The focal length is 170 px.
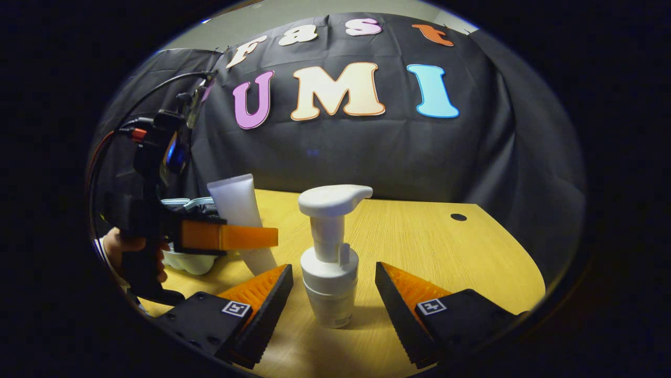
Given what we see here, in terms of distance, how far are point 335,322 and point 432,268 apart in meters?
0.217

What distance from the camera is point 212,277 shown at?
0.730 ft

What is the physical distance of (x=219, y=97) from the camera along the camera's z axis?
2.309 ft

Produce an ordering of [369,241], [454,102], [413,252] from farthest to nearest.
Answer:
[454,102]
[369,241]
[413,252]

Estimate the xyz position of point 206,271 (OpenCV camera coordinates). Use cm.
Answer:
(-24.5, 16.6, 21.7)

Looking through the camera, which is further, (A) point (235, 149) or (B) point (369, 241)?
(A) point (235, 149)

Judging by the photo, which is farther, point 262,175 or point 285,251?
point 262,175

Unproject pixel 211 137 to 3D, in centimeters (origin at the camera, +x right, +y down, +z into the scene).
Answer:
(-78.6, -40.0, 79.5)

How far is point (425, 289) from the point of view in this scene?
0.089 metres

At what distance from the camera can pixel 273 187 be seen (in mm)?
775

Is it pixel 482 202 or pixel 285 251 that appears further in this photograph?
pixel 482 202

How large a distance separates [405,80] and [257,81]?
0.690m

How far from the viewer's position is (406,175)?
593mm

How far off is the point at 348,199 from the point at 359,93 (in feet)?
2.079

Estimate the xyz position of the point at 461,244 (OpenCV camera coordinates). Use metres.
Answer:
(0.295, 0.137, 0.303)

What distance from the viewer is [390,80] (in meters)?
0.502

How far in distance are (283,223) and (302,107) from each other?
0.525 metres

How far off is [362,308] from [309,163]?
61.6cm

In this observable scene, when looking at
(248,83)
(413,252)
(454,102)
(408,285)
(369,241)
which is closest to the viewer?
(408,285)

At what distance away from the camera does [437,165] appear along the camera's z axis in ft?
1.784

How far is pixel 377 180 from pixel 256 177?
58.6 centimetres

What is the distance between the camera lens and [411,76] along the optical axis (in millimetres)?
473

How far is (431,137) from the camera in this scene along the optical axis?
516mm
